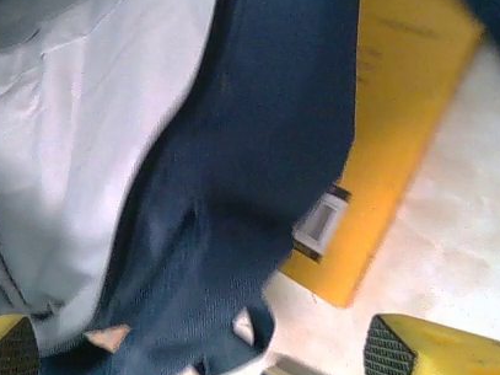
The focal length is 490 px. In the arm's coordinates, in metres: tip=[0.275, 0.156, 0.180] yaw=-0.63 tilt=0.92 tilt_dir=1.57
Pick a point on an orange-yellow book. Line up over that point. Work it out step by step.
Orange-yellow book: pixel (407, 41)
Where the gripper would land: (419, 301)
Gap right in the picture: about 0.012 m (as if seen from straight overhead; perspective puts the point's pixel left of the landing spot)
Gap up in the picture: about 0.121 m
Picture right, in the arm's axes = (cos(yaw), sin(yaw)) = (cos(-0.63), sin(-0.63)) = (0.808, -0.589)
Picture up, in the arm's axes = (-sin(yaw), cos(yaw)) = (0.589, 0.808)
Move = gap right * picture right + gap up * picture up = 0.012 * (0.808, -0.589) + 0.121 * (0.589, 0.808) = (0.081, 0.091) m
New position = tip + move = (0.275, 0.156) + (0.081, 0.091) = (0.356, 0.247) m
Distance to move = sqrt(0.081^2 + 0.091^2) = 0.122 m
Lined up before moving (within 0.02 m)? 0.122 >= 0.02, so no
